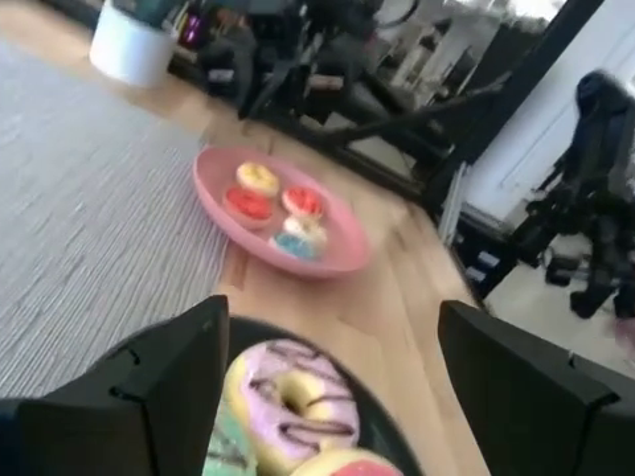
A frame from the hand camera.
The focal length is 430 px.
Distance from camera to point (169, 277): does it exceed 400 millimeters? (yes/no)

No

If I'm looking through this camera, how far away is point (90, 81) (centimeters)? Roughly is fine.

37 centimeters

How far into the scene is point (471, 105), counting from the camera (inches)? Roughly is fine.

28 inches

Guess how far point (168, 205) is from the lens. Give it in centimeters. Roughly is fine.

30 centimeters

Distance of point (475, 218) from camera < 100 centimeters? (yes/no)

Yes

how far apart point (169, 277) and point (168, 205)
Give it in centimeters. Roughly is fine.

7 centimeters

